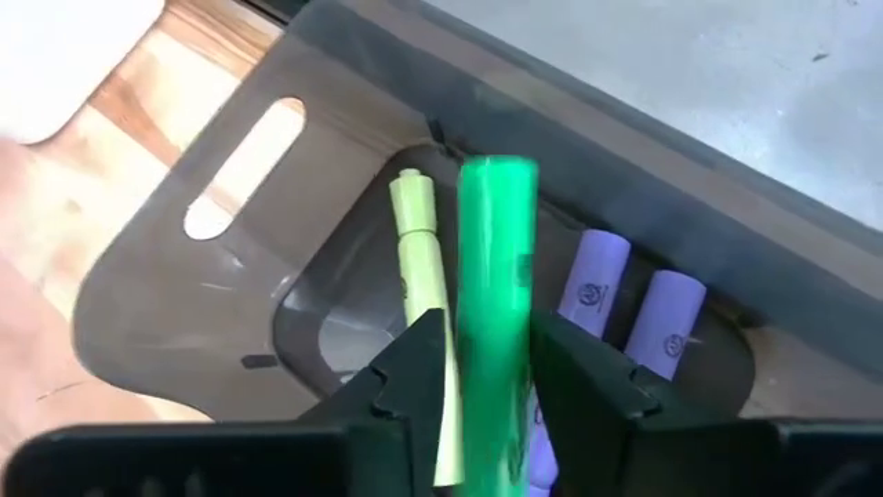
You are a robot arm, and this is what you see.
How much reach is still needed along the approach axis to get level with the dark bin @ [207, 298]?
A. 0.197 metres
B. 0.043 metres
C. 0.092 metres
C
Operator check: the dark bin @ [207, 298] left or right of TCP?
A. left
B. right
A
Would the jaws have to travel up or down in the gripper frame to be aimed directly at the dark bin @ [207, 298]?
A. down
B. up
A
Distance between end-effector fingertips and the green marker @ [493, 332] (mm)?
14 millimetres.
